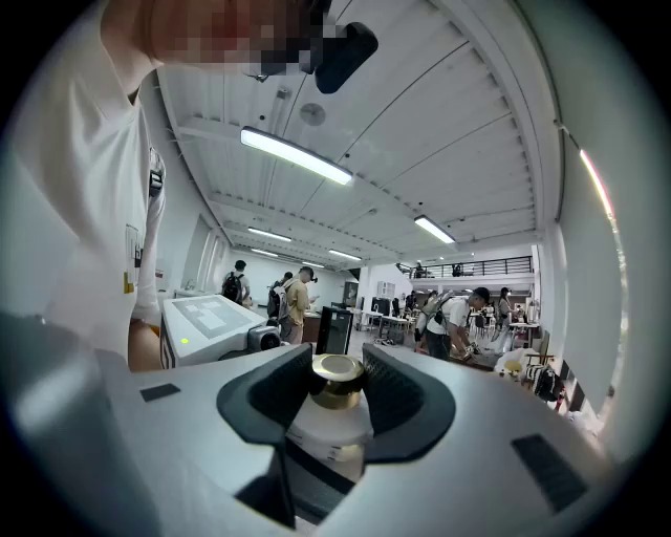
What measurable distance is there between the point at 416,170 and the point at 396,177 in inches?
11.53

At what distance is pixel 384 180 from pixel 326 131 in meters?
1.048

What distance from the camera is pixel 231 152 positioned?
1.697 metres

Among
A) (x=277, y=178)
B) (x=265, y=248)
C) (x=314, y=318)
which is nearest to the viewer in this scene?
(x=277, y=178)

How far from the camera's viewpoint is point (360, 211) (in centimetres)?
300.5

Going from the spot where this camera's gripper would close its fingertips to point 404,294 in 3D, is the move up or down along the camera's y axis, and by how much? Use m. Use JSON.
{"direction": "down", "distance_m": 1.039}

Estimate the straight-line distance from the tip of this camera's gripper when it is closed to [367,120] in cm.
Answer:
184.3

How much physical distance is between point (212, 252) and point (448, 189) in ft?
21.509

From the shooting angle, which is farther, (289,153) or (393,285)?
(393,285)

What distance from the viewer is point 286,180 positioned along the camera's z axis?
2343mm

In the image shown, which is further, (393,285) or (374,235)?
(393,285)

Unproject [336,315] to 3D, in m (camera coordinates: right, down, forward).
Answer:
(-0.032, 0.832, 2.552)

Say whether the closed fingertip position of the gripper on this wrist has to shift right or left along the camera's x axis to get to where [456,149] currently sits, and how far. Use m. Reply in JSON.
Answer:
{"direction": "right", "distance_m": 1.290}

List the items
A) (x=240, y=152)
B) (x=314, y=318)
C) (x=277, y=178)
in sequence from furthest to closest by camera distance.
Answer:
(x=314, y=318), (x=277, y=178), (x=240, y=152)

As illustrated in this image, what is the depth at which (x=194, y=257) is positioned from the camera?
139.49 inches

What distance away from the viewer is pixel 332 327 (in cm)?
253.6

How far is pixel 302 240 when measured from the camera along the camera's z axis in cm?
537.4

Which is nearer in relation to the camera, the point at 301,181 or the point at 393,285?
the point at 301,181

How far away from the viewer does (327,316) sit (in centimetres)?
263.8

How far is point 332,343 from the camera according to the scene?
2.504m

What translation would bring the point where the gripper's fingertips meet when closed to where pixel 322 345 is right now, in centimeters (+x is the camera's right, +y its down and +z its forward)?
(-26.6, 135.6, 247.4)

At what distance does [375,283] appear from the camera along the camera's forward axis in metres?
5.608

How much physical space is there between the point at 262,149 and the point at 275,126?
38.8 cm

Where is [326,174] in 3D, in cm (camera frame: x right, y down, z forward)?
(-12.6, -100.4, 160.5)

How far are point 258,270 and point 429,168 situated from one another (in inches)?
229.14

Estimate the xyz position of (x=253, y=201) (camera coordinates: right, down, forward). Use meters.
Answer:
(-1.891, -1.414, 3.138)

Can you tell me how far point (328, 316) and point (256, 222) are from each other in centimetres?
356.5
